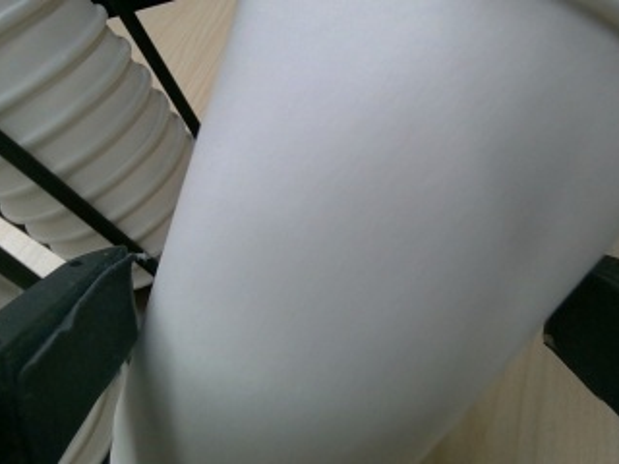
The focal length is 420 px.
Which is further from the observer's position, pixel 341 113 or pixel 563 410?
pixel 563 410

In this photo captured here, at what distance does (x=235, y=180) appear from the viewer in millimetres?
71

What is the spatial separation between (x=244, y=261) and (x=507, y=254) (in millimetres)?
39

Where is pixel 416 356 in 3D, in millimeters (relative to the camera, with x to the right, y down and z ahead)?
(17, 19, 65)

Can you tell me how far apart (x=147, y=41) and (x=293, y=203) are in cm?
15.9

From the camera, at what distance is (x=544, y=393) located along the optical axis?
0.145m

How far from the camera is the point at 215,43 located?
399mm

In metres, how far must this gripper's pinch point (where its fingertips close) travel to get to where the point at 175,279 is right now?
0.050

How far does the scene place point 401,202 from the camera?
58mm

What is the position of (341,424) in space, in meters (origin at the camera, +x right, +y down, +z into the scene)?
(0.005, 0.032, 0.069)

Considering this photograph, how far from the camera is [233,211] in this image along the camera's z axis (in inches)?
2.62

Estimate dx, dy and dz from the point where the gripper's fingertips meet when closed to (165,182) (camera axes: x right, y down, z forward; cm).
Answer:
(-7.0, -2.9, 7.0)

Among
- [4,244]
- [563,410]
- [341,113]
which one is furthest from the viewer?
[4,244]

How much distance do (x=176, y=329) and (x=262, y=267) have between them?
0.073 ft

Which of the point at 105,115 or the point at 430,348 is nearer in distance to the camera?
the point at 430,348

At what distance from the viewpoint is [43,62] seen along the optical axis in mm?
135

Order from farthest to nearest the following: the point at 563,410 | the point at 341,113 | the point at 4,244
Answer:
the point at 4,244
the point at 563,410
the point at 341,113

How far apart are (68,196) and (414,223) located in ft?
0.453

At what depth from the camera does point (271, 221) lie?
62 millimetres

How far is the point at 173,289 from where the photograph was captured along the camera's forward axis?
0.074 metres

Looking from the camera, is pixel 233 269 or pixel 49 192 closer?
pixel 233 269

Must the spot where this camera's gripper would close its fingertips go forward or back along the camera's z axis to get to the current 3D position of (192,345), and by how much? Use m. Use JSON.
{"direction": "back", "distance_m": 0.042}

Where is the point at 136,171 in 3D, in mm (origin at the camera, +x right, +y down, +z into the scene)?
(-71, -25, 171)

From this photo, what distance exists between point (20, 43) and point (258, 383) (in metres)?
0.132

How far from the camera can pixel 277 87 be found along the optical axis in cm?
6.6

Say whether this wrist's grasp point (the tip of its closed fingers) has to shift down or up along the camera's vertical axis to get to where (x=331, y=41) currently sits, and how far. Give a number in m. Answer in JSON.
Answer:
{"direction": "up", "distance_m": 0.034}

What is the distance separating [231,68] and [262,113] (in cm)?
1.2
